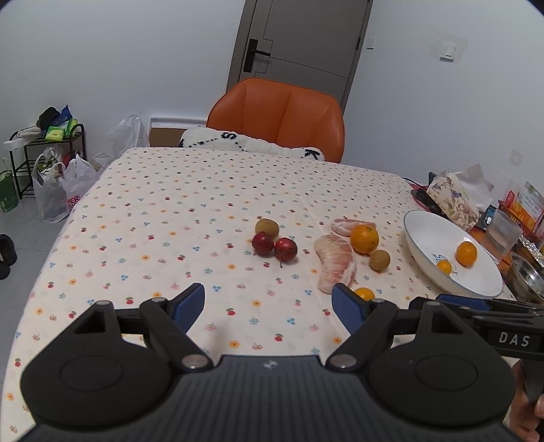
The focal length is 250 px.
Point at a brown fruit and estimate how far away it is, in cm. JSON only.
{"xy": [379, 260], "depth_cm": 28.4}
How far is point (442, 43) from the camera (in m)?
0.795
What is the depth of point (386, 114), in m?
1.316
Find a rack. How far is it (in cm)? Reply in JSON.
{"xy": [83, 137], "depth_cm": 134.0}
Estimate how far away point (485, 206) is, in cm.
44.0
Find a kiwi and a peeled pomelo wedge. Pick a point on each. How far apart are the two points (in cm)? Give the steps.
Kiwi: pixel (267, 227), depth ≈ 28.7 cm
Peeled pomelo wedge: pixel (336, 262), depth ≈ 26.6 cm
Gap across the image ≈ 8.4 cm
Depth gap = 28.7 - 26.6 = 2.1 cm
Straight-line distance = √(gap across the image² + depth gap²) = √(8.4² + 2.1²) = 8.7 cm
